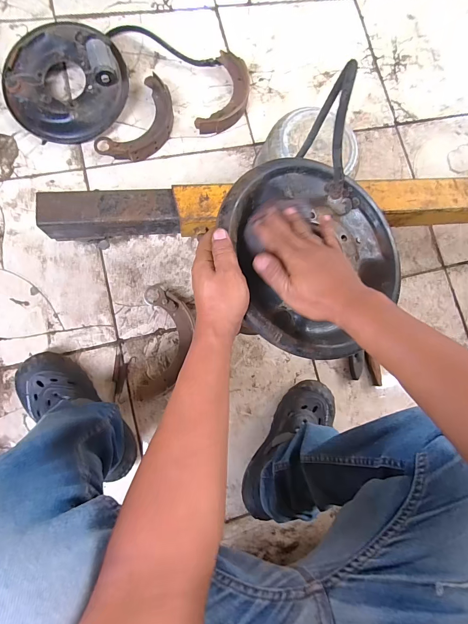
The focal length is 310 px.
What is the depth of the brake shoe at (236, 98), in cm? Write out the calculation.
Edge pixels: (232, 53), (202, 134)
Real size across the line of sight: about 21.2 cm
Size in pixels = sqrt((232 - 202)^2 + (134 - 53)^2) = 86 px
Depth = focal length * real size / size in pixels = 310 * 21.2 / 86 = 76.4 cm
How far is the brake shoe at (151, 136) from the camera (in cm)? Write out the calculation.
Edge pixels: (160, 79), (99, 154)
Real size across the line of sight: about 22.7 cm
Size in pixels = sqrt((160 - 99)^2 + (154 - 79)^2) = 97 px
Depth = focal length * real size / size in pixels = 310 * 22.7 / 97 = 72.5 cm
